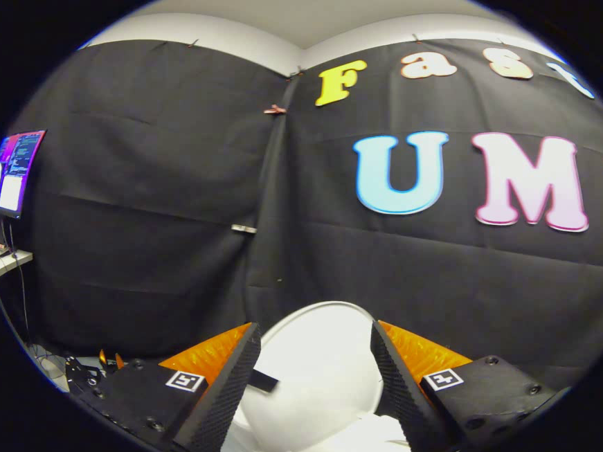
Find the distance between the spot at pixel x=163, y=249 and the camera. Report lengths in millimetres. Roughly is fine. Digits only.
Answer: 787
From where this photo was taken, how far away is the spot at pixel x=334, y=190 in millimetres? Roughly is fine. Digits only.
Answer: 865
Need depth of the black cloth wall at x=160, y=206 from the camera. Report lengths in millimetres. Roughly is fine. Digits only.
Answer: 758
At what distance from the camera does the spot at pixel x=336, y=212 appear in millimetres? Roughly is fine. Digits only.
Answer: 838
So how far away from us is the spot at pixel x=193, y=318 in this picture in millimetres? Roughly is fine. Digits only.
Answer: 901
How far is the spot at pixel x=282, y=306 beyond the spot at pixel x=339, y=282 as seen from the camera in millimetres? Roughly is fine. Digits only.
Answer: 221
